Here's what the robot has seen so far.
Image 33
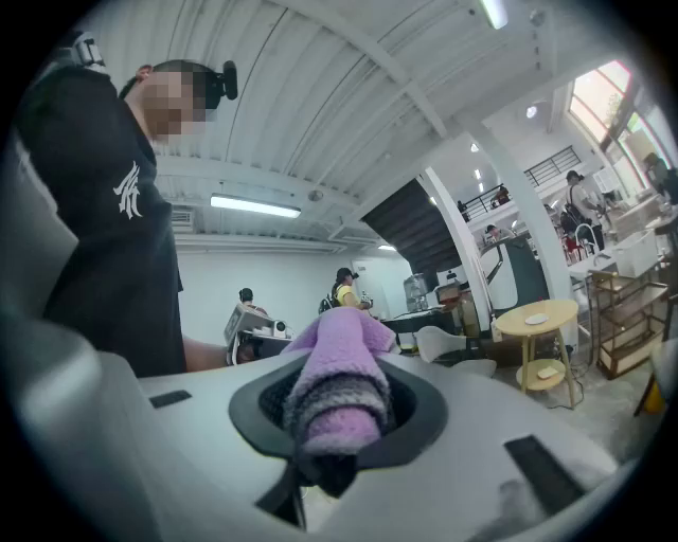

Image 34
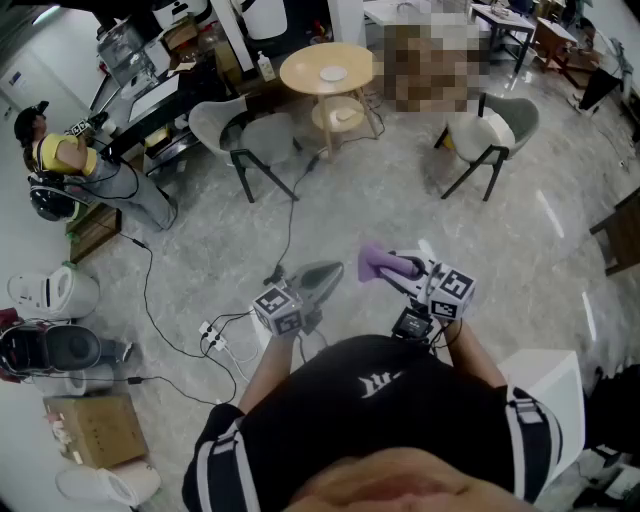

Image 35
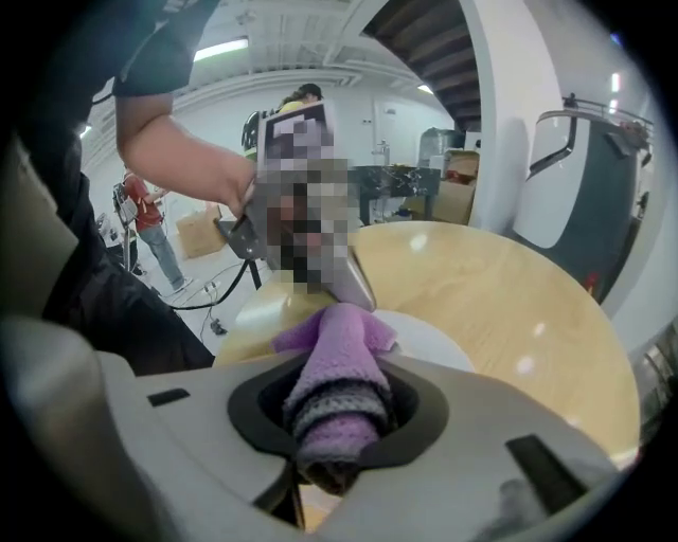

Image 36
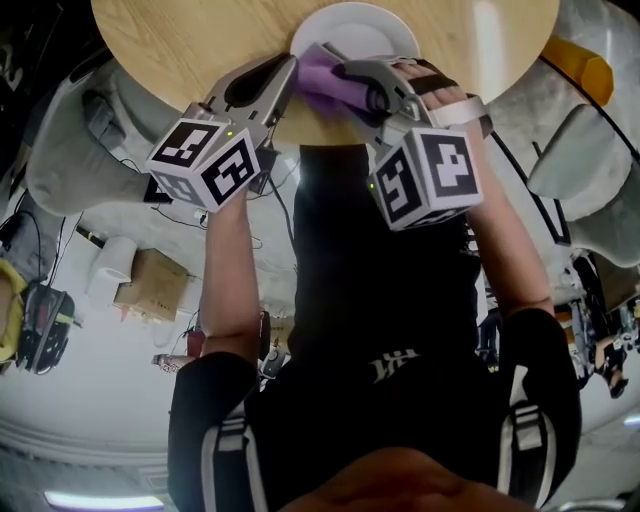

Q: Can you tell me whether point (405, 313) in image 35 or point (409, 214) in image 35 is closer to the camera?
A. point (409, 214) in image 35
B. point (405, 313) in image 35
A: B
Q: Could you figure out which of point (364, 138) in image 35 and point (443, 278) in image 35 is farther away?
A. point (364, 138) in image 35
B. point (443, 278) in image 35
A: A
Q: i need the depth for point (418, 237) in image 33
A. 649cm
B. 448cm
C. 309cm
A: C
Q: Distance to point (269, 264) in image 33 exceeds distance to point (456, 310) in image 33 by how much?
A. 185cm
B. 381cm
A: A
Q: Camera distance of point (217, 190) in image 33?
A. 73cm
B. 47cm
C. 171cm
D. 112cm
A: C
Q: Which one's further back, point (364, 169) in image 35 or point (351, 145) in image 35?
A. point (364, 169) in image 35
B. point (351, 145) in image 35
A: B
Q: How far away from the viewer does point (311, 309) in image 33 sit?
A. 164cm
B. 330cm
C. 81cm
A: B
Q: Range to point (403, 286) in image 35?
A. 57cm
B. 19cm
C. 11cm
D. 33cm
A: B
